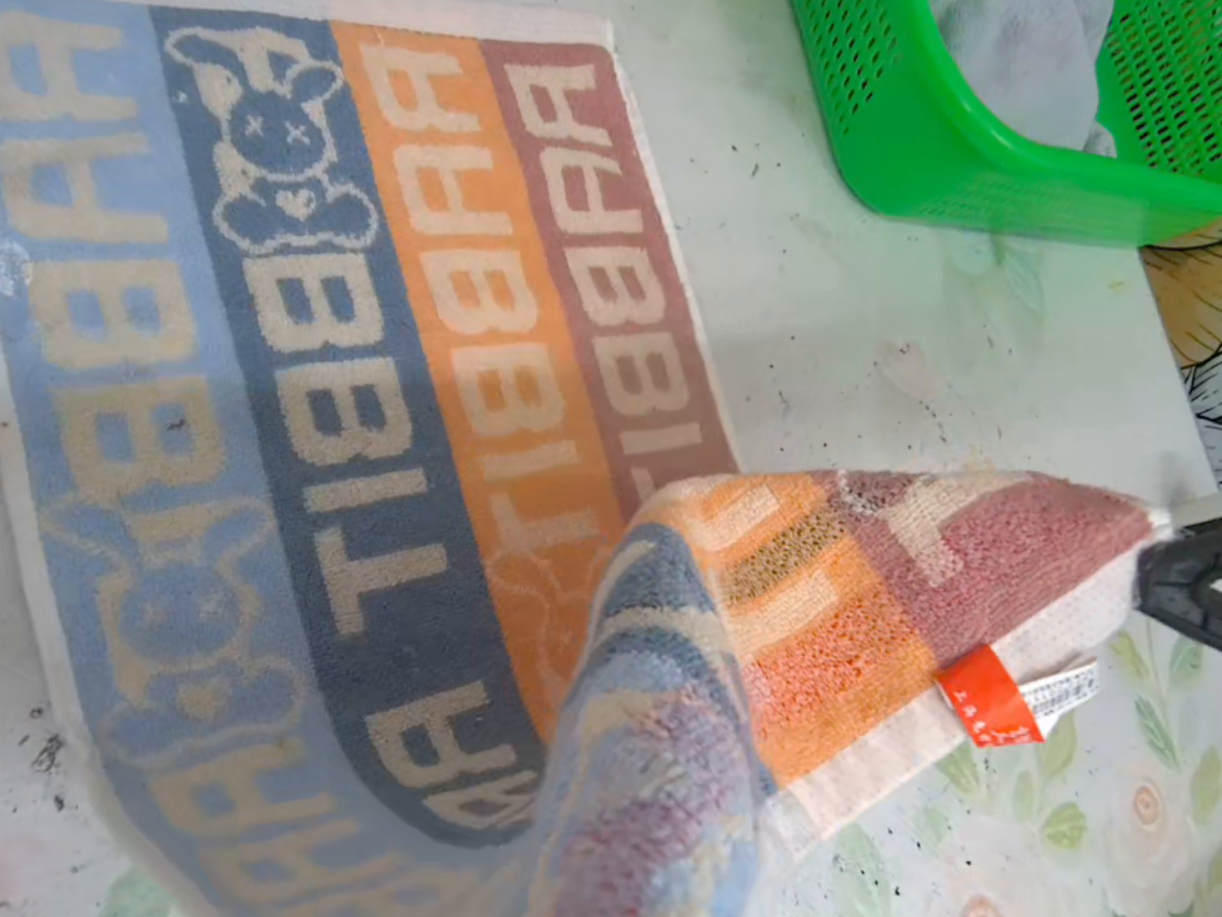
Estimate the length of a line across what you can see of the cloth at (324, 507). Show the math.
Actual span ≈ 31.8 cm
Edge pixels: (87, 772), (644, 151)
Span in the image = √((644 − 87)² + (772 − 151)²) = 834 px
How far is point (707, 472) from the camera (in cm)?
36.9
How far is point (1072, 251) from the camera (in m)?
0.57
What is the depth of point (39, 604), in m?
0.24
